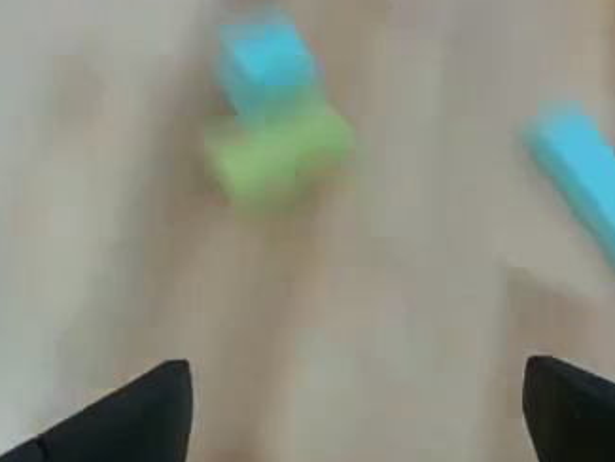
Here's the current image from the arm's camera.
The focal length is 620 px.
- Seen from the camera, which direction should I sweep my arm to get from the cyan cube at (267, 65) over to the block at (608, 197): right or left?
- right
- Which side of the image, left or right, is farther from the block at (608, 197)?
- left
